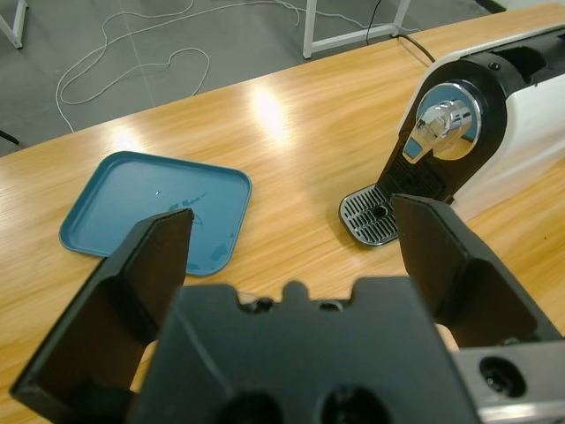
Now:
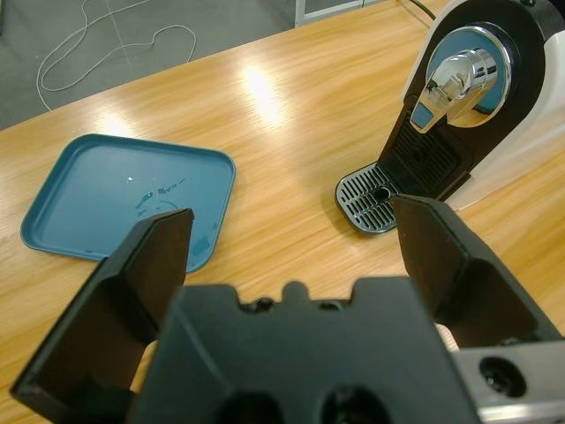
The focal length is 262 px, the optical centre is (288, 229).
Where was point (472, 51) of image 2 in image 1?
[451, 102]
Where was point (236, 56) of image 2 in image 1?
[252, 87]
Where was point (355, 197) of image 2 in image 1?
[356, 213]
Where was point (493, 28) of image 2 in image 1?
[467, 85]
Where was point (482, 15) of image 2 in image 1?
[459, 74]
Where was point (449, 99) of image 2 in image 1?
[435, 135]
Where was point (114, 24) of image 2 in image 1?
[132, 44]
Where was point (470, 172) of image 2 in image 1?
[454, 196]
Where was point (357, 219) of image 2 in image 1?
[358, 233]
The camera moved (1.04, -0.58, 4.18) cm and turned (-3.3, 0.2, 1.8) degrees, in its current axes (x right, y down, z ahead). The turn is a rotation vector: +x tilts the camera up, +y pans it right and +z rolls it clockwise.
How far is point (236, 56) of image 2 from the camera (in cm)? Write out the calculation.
Same point in image 1: (252, 87)
Lens distortion: small
Without the rotation = (252, 87) rotated by (3.3, -0.2, -1.8) degrees = (245, 68)
Parallax in y = 68 - 56 = 12 px
Pixels from centre = 68 - 229 = -161 px
Depth = (focal length · move down - pixels from centre · move ahead) / parallax = (262 · (-0.58) - (-161) · 4.18) / 12 = (-151.96 - (-672.98)) / 12 = 521.02 / 12 = 43.4 cm
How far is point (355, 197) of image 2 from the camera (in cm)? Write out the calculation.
Same point in image 1: (356, 213)
Lens distortion: small
Without the rotation = (356, 213) rotated by (3.3, -0.2, -1.8) degrees = (355, 196)
Parallax in y = 196 - 197 = -1 px, too small to triangulate
Depth by eye ≈ 30.9 cm
